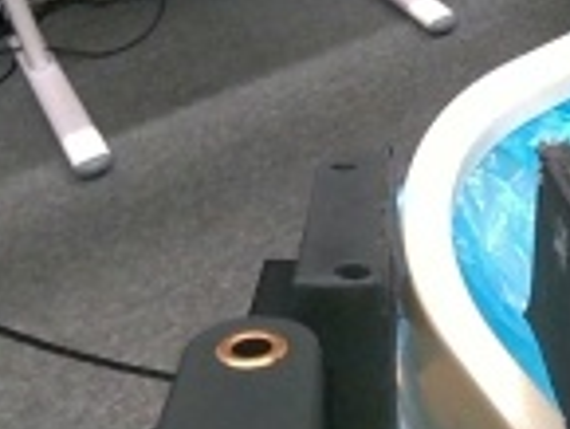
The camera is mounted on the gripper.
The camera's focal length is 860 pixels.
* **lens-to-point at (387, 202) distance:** 0.3 ft
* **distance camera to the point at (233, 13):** 6.1 ft
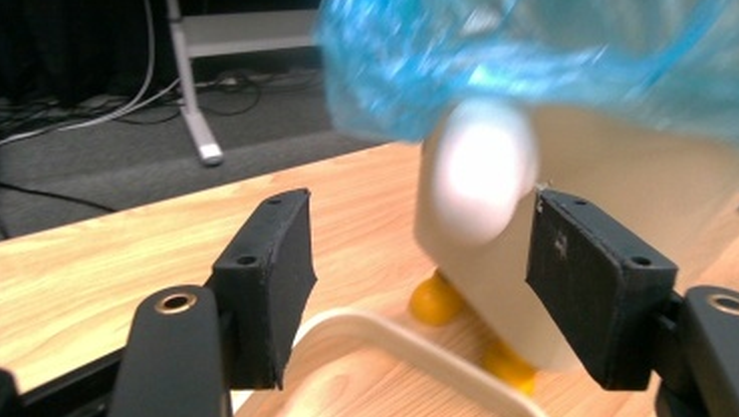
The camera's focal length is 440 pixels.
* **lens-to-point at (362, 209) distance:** 1.4 ft
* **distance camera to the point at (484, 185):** 0.4 ft
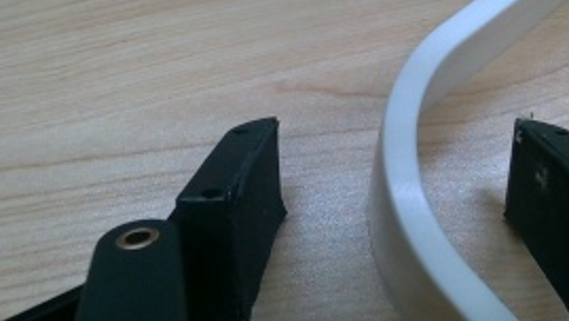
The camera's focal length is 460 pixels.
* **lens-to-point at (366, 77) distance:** 0.4 ft
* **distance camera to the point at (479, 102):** 0.4 ft
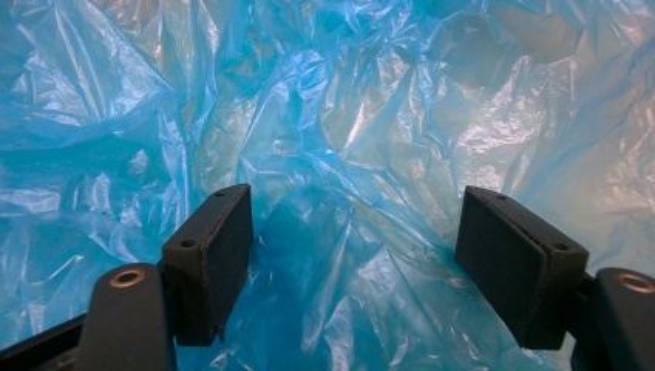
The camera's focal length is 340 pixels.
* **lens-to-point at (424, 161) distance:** 0.4 ft
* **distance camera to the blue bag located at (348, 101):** 0.4 ft
